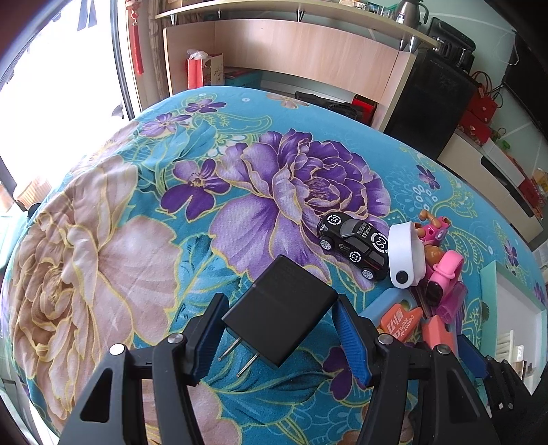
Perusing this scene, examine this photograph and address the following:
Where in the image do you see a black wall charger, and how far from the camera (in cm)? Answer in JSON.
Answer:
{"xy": [281, 308], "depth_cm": 9.8}

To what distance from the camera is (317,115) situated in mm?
312

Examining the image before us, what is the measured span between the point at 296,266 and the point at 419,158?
30.9cm

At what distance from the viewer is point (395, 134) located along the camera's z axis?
988mm

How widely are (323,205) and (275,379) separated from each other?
0.156 meters

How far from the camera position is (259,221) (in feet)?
0.590

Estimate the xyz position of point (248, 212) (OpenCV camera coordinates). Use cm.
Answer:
(-2.2, -0.9, 18.4)

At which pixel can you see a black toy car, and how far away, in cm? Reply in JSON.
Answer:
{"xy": [349, 245], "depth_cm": 15.6}

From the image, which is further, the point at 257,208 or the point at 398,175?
the point at 398,175

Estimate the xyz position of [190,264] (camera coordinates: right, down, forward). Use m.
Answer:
(-0.063, 0.031, 0.150)

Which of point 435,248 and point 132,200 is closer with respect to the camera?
point 435,248

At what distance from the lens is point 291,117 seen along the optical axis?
29.7cm

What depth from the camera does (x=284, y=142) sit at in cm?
25.3

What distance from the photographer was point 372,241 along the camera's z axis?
0.150 m

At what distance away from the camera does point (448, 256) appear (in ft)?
0.417

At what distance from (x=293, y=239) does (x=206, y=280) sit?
0.251ft

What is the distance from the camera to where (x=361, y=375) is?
0.059 meters

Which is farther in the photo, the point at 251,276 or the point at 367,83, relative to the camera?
the point at 367,83

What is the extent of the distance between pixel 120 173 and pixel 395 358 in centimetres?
27.0
